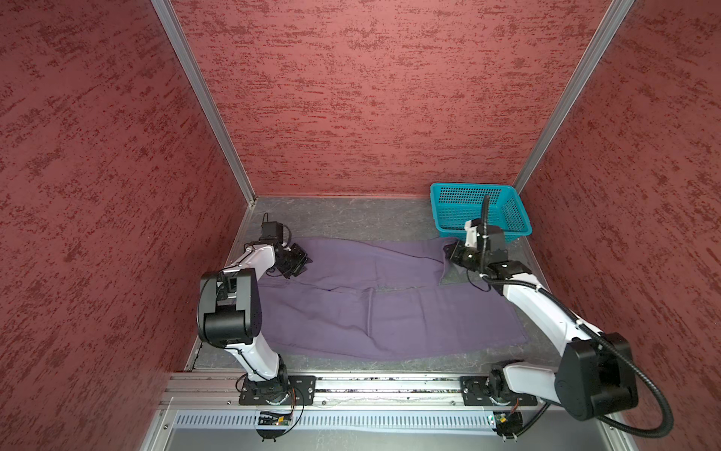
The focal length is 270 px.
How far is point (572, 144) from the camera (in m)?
0.912
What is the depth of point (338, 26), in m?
0.752
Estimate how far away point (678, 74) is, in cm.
59.8
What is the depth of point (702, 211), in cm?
55.2
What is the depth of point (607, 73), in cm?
78.0
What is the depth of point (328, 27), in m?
0.759
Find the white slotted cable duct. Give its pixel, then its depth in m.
(181, 419), 0.715 m
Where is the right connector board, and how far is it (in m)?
(509, 424), 0.745 m
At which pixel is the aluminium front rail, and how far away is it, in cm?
(183, 390), 76.4 cm
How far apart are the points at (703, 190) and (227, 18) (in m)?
1.194
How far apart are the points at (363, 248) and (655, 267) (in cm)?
81.0
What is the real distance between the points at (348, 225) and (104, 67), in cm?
80.9
